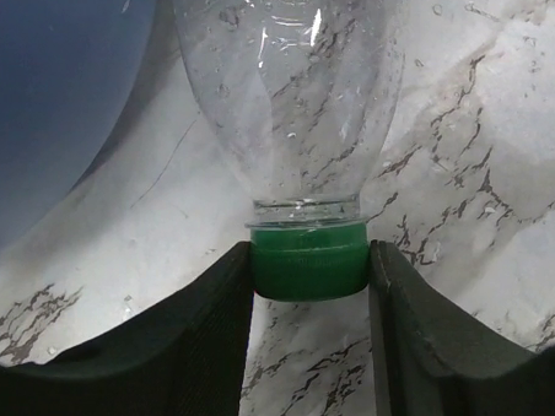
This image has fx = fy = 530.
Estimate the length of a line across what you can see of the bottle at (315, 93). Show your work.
Physical span: about 5.3 cm
Edge pixels: (193, 93), (397, 93)
Span in the image = 397 - 193 = 204 px
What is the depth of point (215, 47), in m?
0.130
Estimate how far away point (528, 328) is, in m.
0.164
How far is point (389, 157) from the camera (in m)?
0.170
